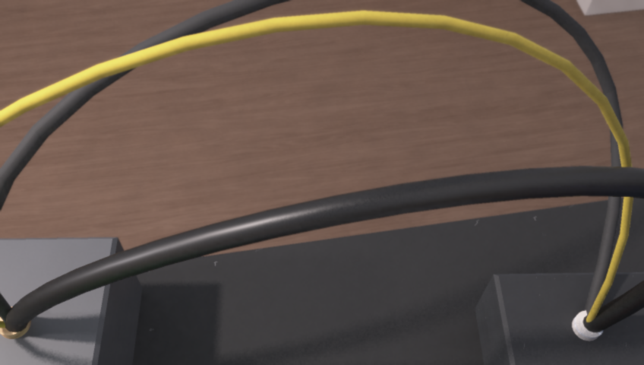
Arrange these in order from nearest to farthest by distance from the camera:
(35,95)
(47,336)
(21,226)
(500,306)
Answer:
(35,95) → (47,336) → (500,306) → (21,226)

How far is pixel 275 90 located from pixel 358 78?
0.180m

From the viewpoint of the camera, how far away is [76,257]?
0.341 metres

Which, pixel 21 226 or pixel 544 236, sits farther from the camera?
pixel 21 226

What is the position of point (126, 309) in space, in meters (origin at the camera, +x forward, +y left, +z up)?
(0.366, 0.107, -0.070)

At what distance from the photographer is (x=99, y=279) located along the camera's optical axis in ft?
0.829

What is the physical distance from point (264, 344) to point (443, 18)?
10.41 inches

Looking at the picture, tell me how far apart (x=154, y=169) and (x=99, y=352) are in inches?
39.55

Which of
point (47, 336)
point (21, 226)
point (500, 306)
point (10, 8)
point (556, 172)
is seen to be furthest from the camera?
point (10, 8)

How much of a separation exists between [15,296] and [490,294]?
0.809ft

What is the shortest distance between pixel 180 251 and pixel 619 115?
229 millimetres

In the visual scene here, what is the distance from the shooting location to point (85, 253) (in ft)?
1.124

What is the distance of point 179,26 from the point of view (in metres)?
0.226

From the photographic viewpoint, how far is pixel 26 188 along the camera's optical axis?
4.137ft

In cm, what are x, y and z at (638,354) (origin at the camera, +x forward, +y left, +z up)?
(33.7, -15.9, -8.7)

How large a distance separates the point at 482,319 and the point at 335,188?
0.896 metres

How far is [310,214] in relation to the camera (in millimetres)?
223

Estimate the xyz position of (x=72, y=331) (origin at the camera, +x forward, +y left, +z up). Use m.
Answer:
(0.320, 0.119, -0.071)

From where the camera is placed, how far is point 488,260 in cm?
42.2

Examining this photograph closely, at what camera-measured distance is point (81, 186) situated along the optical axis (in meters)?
1.266

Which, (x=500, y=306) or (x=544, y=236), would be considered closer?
(x=500, y=306)

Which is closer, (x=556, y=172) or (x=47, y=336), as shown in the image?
(x=556, y=172)

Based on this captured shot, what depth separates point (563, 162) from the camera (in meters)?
1.322
